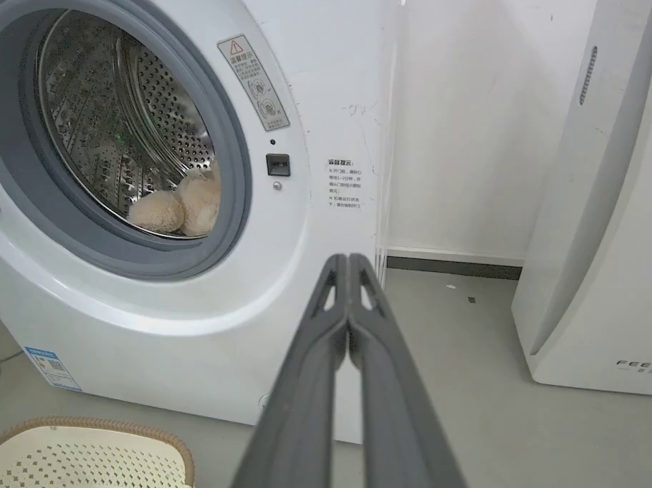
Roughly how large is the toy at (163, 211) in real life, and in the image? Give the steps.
True span ~ 7.9 cm
Edges: (131, 205), (184, 215)
Span in pixels = sqrt((184 - 131)**2 + (215 - 205)**2) = 54 px
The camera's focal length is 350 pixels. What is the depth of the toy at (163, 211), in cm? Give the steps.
Depth = focal length * true span / span in pixels = 350 * 7.9 / 54 = 51.2 cm
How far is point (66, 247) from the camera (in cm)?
46.6
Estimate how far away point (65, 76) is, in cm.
47.5
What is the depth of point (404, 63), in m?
0.71
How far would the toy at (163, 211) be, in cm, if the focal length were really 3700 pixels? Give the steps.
Depth = focal length * true span / span in pixels = 3700 * 7.9 / 54 = 541.3 cm
